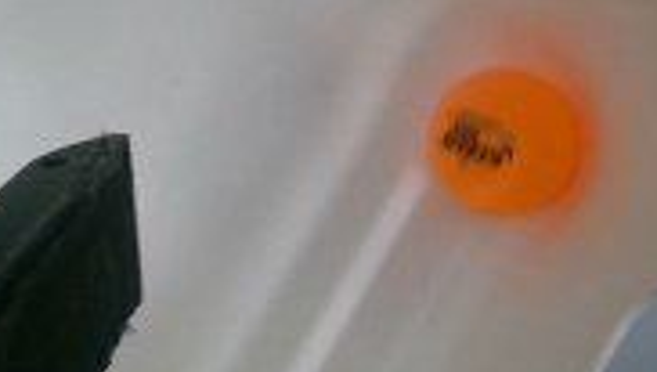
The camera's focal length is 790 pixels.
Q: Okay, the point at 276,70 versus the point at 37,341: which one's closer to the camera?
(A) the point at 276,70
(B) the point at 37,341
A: B
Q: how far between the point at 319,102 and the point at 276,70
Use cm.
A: 1.6 cm
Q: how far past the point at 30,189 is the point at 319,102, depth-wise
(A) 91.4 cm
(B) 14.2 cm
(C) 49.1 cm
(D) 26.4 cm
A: B
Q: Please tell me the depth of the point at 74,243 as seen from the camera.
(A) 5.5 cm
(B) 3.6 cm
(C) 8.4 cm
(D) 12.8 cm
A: C
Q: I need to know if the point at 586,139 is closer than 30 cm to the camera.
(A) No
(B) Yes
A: B
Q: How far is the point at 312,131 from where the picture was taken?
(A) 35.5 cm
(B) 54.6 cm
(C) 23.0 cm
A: C
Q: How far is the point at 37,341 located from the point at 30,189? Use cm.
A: 1.9 cm
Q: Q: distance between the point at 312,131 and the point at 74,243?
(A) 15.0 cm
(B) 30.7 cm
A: A
